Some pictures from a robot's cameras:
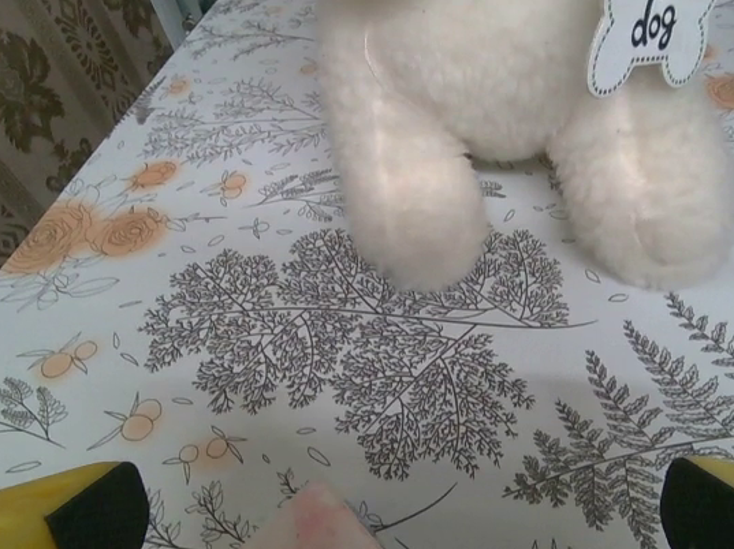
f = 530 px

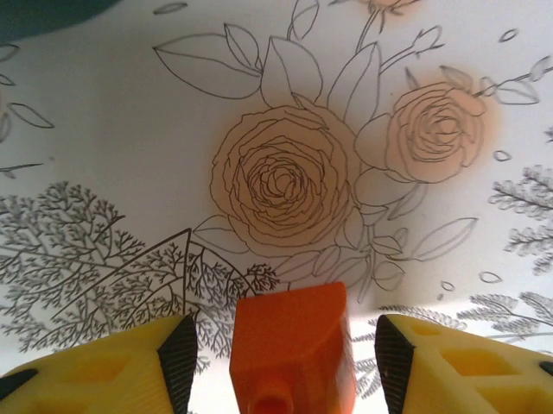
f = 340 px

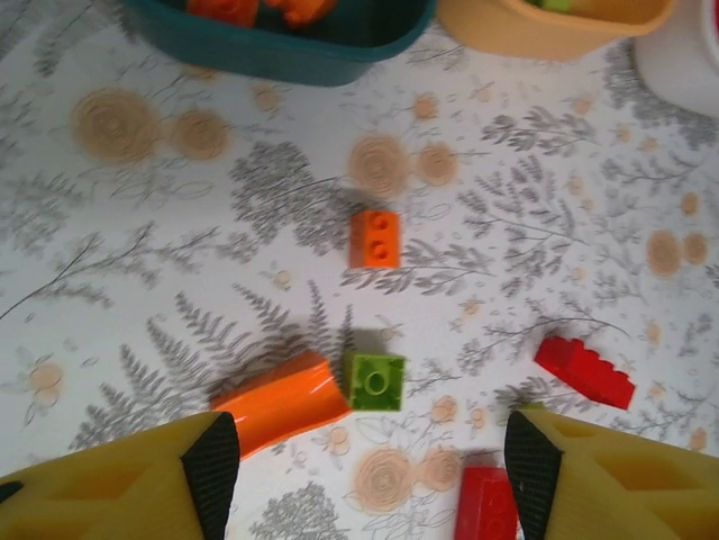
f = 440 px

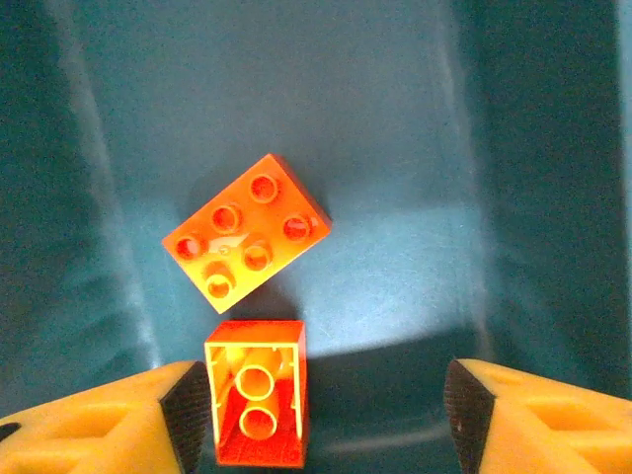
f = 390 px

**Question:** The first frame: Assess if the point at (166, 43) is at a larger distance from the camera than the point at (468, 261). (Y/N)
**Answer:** Y

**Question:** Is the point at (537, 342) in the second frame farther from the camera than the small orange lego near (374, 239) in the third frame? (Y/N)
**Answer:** N

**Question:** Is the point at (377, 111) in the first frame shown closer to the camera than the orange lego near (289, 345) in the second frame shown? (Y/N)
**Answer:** N

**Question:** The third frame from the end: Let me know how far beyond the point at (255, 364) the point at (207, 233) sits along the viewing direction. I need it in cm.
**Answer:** 2.0 cm

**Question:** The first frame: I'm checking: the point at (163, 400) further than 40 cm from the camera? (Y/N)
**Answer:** N

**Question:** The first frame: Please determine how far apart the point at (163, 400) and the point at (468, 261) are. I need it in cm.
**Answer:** 11.5 cm

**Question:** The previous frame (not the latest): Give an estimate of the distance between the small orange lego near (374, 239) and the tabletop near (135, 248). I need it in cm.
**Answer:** 12.6 cm

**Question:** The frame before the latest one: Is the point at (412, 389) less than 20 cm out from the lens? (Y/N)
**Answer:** N

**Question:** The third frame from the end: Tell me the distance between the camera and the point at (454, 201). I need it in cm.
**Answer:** 9.3 cm

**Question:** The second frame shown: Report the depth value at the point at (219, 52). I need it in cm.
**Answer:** 8.0 cm

